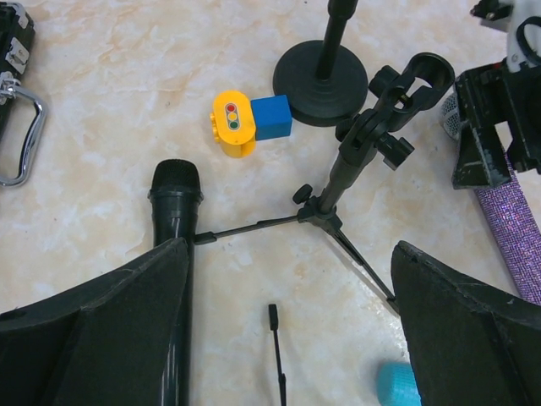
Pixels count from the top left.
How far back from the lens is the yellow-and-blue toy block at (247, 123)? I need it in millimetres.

370 millimetres

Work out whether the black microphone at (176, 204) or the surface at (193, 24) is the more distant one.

the surface at (193, 24)

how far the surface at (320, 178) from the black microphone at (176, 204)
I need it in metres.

0.15 metres

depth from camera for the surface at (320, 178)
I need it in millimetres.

390 millimetres

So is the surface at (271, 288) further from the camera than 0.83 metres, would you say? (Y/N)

N

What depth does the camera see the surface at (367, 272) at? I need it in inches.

14 inches

